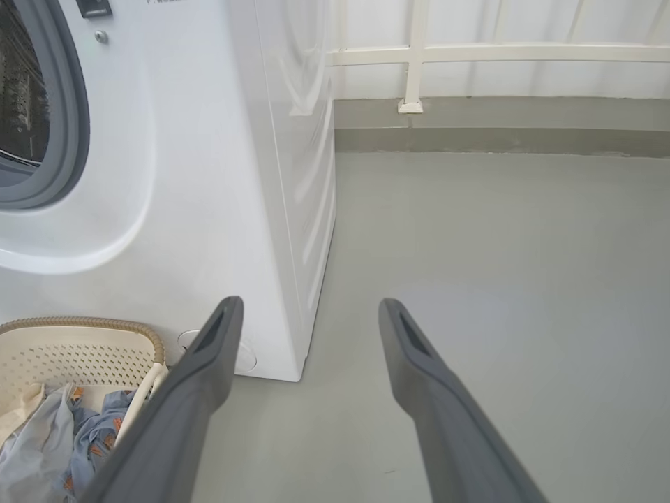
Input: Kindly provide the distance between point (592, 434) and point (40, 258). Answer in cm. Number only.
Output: 68.0
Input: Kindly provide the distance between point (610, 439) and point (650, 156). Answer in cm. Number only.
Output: 83.6
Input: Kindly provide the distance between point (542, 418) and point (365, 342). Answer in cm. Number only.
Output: 23.5
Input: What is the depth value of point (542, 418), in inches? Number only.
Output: 17.4
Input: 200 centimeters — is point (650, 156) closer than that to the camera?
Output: yes
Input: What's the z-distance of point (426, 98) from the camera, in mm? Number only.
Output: 1090
